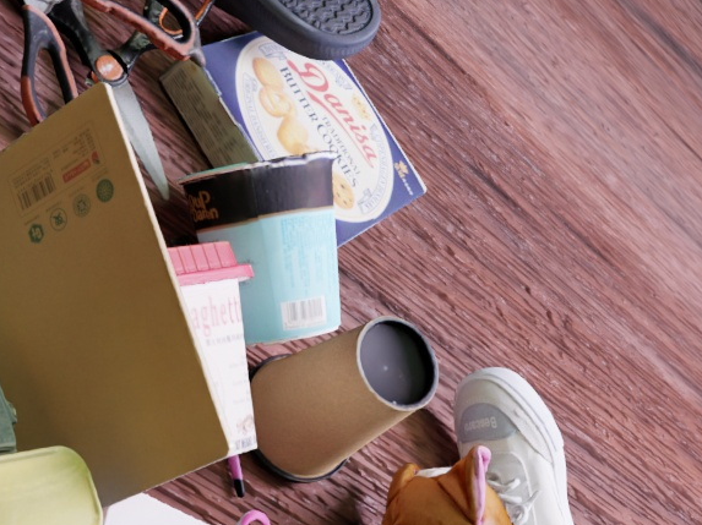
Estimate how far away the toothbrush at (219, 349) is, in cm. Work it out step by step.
Edges: (173, 246), (242, 496)
True size across the view ≈ 17.4 cm
Size in pixels = √((242 − 173)² + (496 − 246)²) = 259 px
Focal length ≈ 1120 px
Distance from the camera = focal length × true size / size in pixels = 1120 × 17.4 / 259 = 75.2 cm
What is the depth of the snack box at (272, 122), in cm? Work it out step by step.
Edges: (227, 38), (356, 237)
True size across the view ≈ 18.8 cm
Size in pixels = √((356 − 227)² + (237 − 38)²) = 237 px
Distance from the camera = focal length × true size / size in pixels = 1120 × 18.8 / 237 = 88.8 cm
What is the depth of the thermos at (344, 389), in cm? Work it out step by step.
Edges: (256, 432), (438, 363)
True size across the view ≈ 12.7 cm
Size in pixels = √((438 − 256)² + (432 − 363)²) = 195 px
Distance from the camera = focal length × true size / size in pixels = 1120 × 12.7 / 195 = 72.9 cm
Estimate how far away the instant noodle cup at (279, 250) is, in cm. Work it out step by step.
Edges: (261, 161), (261, 343)
True size across the view ≈ 12.4 cm
Size in pixels = 343 − 161 = 182 px
Distance from the camera = focal length × true size / size in pixels = 1120 × 12.4 / 182 = 76.3 cm
